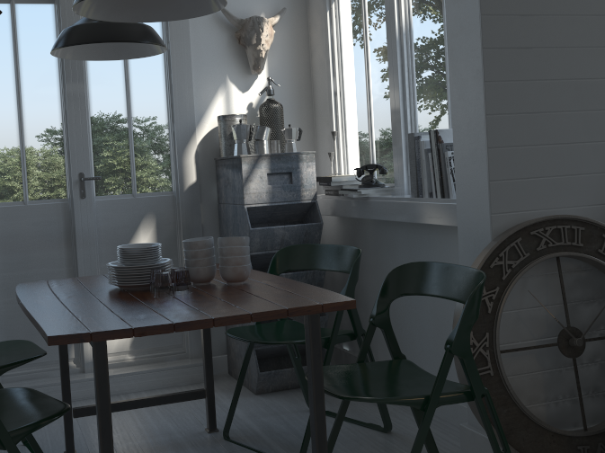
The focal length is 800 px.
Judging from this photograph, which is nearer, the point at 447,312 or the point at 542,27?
the point at 542,27

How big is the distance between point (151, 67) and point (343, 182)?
62.2 inches

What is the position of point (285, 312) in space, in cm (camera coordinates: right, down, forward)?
(-6, 30, 282)

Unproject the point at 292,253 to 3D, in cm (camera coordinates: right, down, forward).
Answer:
(-6, 15, 454)

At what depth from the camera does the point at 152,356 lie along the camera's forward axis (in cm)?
550

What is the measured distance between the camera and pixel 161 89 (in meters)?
5.46

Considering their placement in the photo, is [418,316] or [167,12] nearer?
[167,12]

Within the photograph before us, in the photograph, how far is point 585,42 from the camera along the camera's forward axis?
3788 millimetres

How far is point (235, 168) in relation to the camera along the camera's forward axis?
16.7 ft

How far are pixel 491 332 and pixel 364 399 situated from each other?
892 millimetres

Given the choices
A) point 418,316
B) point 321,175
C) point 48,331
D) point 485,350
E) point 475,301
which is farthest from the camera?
point 321,175

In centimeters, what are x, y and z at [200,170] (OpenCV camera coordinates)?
(-72, -39, 553)

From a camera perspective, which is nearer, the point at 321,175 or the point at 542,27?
the point at 542,27

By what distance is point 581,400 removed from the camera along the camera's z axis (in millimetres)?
3636

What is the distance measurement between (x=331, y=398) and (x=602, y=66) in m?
2.46

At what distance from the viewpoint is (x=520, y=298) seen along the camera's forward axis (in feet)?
12.2

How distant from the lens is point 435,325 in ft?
14.8

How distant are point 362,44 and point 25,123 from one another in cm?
227

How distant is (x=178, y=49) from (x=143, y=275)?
2401 millimetres

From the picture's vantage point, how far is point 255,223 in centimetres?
525

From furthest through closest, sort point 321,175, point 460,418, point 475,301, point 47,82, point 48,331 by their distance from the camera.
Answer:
1. point 321,175
2. point 47,82
3. point 460,418
4. point 475,301
5. point 48,331

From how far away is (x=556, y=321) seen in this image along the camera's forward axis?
12.4 feet

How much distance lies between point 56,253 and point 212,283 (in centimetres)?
204
